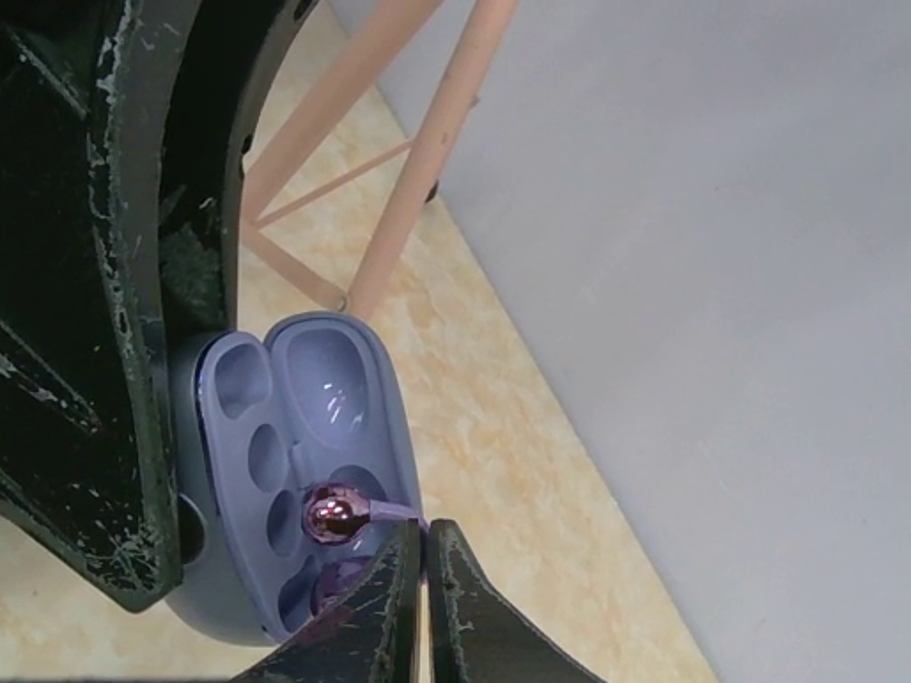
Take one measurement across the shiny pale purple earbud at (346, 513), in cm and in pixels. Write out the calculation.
Physical size ≈ 2.3 cm
Opposite edges: (303, 513), (417, 513)
Size in the image = 417 - 303 = 114 px
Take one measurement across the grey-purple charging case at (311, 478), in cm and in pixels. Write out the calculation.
Physical size ≈ 4.8 cm
Opposite edges: (178, 476), (417, 480)
Size in the image = sqrt((417 - 178)^2 + (480 - 476)^2) = 239 px
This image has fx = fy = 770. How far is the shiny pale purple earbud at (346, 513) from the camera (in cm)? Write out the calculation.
Depth = focal length * physical size / size in the image = 770 * 2.3 / 114 = 15.5 cm
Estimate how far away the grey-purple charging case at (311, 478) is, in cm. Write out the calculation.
Depth = focal length * physical size / size in the image = 770 * 4.8 / 239 = 15.5 cm
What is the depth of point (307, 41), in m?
0.554
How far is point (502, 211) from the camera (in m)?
0.571
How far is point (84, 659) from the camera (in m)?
0.342
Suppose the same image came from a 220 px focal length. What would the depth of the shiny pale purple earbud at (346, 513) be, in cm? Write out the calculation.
Depth = focal length * physical size / size in the image = 220 * 2.3 / 114 = 4.4 cm
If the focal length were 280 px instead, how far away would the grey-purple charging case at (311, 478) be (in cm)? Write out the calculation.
Depth = focal length * physical size / size in the image = 280 * 4.8 / 239 = 5.6 cm
